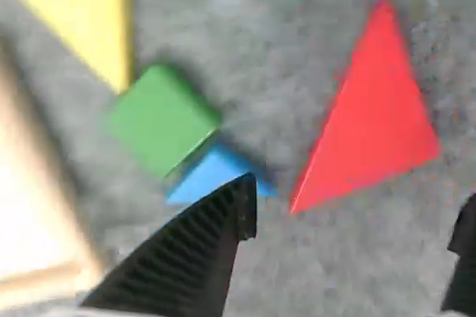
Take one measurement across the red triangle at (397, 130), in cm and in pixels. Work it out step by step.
Real size: about 5.0 cm
Edge pixels: (331, 103), (439, 148)
Apparent size = sqrt((439 - 331)^2 + (148 - 103)^2) = 117 px
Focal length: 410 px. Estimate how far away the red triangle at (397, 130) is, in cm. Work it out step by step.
Depth = focal length * real size / apparent size = 410 * 5.0 / 117 = 17.5 cm
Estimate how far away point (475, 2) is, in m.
0.158
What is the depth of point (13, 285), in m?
0.206
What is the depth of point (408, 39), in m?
0.163
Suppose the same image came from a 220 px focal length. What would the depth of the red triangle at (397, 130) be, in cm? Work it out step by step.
Depth = focal length * real size / apparent size = 220 * 5.0 / 117 = 9.4 cm
